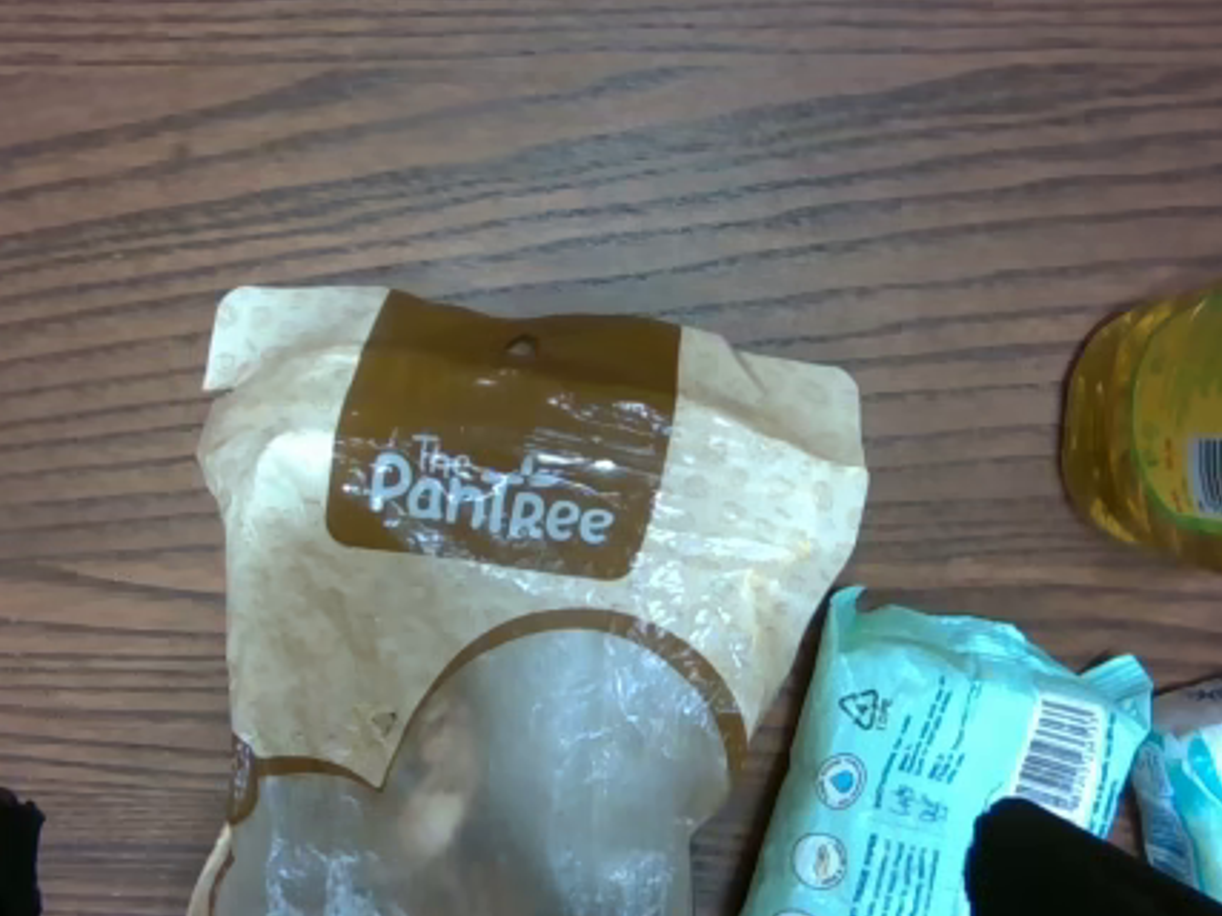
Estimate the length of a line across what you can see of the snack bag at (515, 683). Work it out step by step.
Real size: about 11.8 cm
Edges: (226, 649), (757, 713)
Apparent size = sqrt((757 - 226)^2 + (713 - 649)^2) = 535 px
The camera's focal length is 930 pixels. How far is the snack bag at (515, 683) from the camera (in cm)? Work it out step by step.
Depth = focal length * real size / apparent size = 930 * 11.8 / 535 = 20.5 cm
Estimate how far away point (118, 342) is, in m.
0.227
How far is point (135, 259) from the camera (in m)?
0.225
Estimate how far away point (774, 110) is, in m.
0.220
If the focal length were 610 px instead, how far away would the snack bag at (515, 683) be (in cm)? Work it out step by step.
Depth = focal length * real size / apparent size = 610 * 11.8 / 535 = 13.5 cm
